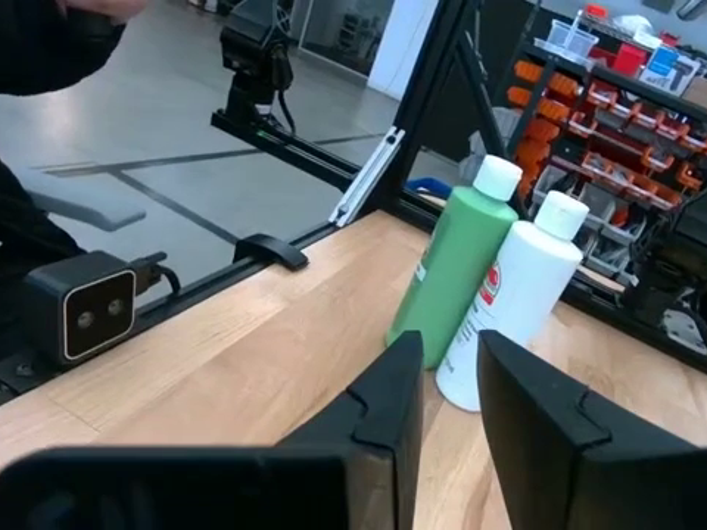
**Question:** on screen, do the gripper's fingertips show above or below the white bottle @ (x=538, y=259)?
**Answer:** Below

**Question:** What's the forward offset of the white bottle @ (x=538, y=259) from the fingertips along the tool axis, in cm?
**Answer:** Around 17.7 centimetres

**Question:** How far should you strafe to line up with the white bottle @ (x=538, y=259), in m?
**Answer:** Right 0.072 metres

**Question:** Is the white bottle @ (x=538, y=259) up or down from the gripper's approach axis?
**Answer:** Down

